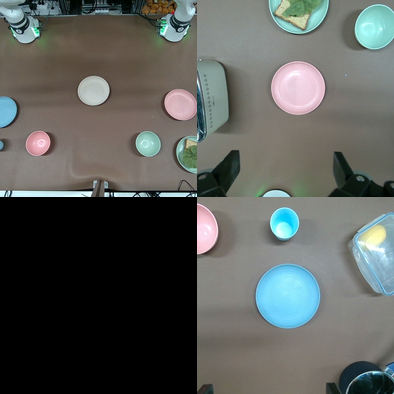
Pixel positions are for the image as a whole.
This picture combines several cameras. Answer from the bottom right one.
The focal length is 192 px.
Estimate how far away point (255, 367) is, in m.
0.657
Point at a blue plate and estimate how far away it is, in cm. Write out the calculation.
Location: (288, 295)
Endpoints: (255, 296), (320, 296)
Size in the image = 320 − 255 = 65 px
Physical size ≈ 20.5 cm
Depth = focal length × physical size ÷ size in the image = 192 × 20.5 ÷ 65 = 60.6 cm
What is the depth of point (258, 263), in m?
0.599
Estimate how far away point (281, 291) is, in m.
0.612
